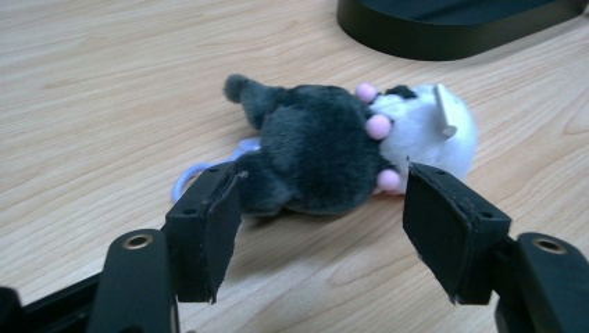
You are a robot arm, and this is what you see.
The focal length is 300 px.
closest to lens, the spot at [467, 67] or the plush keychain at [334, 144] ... The plush keychain at [334, 144].
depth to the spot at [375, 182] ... 14 centimeters.
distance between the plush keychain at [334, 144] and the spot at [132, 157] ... 12 centimeters.
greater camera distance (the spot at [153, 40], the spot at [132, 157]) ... The spot at [153, 40].
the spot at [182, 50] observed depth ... 26 centimeters.
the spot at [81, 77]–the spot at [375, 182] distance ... 23 centimeters.
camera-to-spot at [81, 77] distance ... 23 centimeters.
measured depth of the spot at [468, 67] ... 24 centimeters.
